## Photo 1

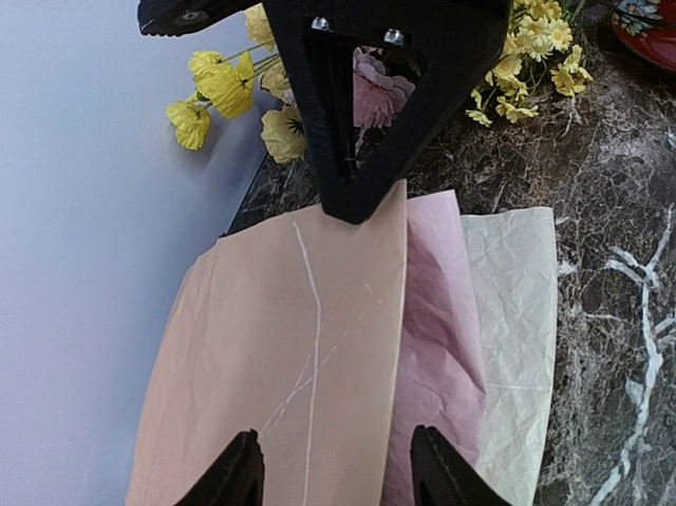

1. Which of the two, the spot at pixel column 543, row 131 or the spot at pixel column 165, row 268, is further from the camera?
spot at pixel column 165, row 268
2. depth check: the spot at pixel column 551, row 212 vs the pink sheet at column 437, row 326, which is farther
spot at pixel column 551, row 212
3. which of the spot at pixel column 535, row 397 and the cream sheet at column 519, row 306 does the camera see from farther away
cream sheet at column 519, row 306
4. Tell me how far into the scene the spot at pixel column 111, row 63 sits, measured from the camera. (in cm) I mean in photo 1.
30.5
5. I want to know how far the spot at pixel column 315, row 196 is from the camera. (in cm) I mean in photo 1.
32.5
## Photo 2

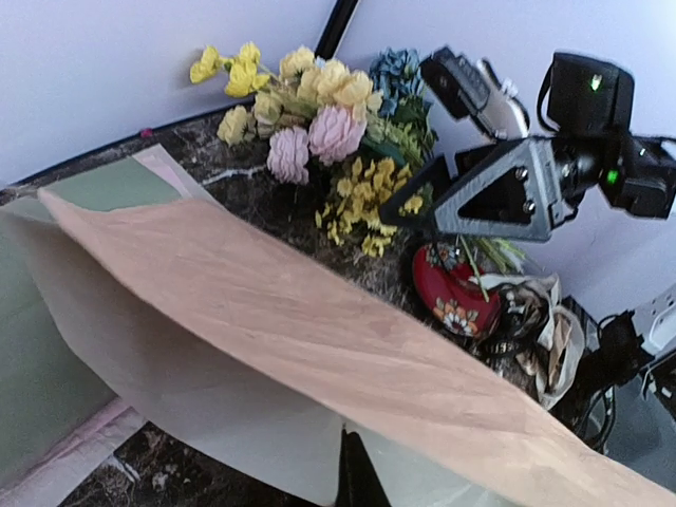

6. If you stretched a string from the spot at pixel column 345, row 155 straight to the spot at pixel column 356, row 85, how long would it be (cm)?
8.9
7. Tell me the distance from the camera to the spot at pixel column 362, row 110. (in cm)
41.4
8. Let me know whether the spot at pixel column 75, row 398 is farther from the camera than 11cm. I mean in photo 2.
Yep
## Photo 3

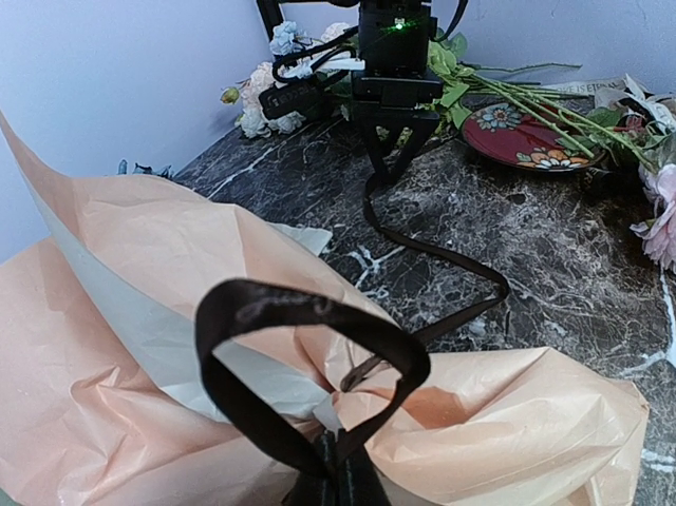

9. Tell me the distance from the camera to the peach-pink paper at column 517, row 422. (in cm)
9.8
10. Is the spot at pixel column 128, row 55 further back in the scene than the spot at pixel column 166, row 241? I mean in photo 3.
Yep
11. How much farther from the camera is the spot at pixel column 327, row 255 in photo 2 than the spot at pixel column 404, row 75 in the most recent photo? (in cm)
20.8
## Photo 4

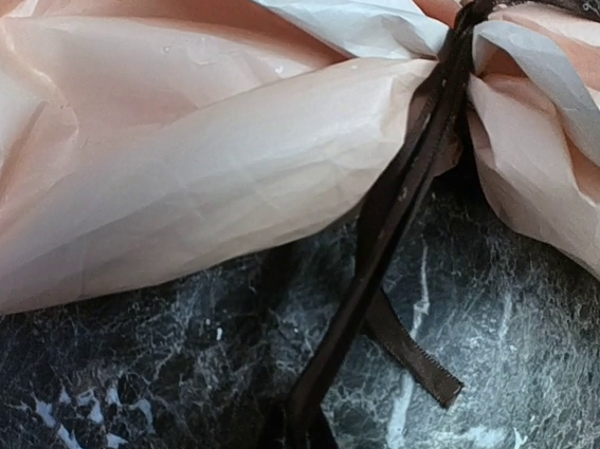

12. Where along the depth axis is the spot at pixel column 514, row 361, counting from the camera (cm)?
10.4
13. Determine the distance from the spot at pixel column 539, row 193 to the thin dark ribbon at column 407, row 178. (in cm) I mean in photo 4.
3.4
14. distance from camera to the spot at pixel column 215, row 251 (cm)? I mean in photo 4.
7.4
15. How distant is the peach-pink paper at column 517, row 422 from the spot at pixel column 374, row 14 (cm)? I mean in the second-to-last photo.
26.5
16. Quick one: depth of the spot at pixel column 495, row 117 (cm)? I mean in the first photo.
24.2
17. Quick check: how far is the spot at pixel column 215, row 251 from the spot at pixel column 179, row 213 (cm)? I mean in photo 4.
1.2
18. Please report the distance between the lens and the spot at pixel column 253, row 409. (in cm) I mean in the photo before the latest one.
6.8
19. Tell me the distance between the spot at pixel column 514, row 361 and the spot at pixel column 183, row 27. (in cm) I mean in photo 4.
14.0
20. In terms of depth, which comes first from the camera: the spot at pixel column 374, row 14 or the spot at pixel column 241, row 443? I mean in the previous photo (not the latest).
spot at pixel column 241, row 443
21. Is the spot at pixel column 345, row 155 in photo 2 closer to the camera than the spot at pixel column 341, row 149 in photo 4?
Nope
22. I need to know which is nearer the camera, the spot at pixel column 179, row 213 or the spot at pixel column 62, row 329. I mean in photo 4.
spot at pixel column 179, row 213
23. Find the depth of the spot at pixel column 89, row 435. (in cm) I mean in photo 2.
21.9
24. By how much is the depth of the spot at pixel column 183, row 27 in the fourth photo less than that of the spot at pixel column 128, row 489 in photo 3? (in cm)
4.9
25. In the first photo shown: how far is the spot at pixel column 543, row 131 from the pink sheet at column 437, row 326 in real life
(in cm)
18.0
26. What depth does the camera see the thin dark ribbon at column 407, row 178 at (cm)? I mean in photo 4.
9.1
